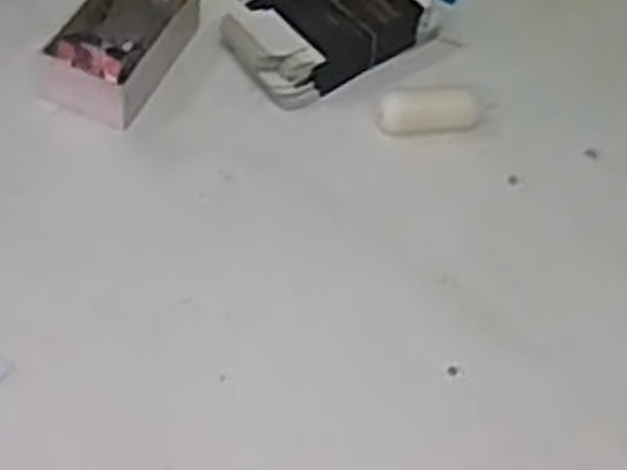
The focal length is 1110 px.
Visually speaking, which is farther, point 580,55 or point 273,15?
point 580,55

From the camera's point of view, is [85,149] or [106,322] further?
[85,149]

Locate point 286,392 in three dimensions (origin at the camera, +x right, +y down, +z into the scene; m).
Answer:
(-0.023, 0.129, 0.920)

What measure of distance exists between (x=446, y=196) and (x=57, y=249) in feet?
1.229

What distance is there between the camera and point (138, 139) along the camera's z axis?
1.040m

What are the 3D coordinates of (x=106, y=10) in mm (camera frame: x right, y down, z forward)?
(-209, -227, 1104)

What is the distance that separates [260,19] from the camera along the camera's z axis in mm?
1084

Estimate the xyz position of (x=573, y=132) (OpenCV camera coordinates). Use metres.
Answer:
(0.263, -0.104, 1.135)

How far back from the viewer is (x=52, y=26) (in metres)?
1.106

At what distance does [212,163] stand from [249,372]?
0.222m

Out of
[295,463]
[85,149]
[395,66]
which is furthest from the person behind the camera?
[395,66]

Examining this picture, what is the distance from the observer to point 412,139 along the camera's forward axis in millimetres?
1090

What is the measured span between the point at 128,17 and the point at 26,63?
112mm

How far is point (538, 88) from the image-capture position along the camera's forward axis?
3.877ft

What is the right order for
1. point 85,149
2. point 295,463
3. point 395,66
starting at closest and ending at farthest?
1. point 295,463
2. point 85,149
3. point 395,66

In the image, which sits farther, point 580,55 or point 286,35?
point 580,55

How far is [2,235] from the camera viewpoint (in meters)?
0.962

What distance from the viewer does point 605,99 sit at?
3.953 ft

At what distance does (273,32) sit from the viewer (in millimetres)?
1079

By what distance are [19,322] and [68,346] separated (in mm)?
47

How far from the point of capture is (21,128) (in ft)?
3.363

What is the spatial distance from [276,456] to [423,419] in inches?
4.84

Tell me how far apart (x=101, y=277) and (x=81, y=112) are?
186 mm
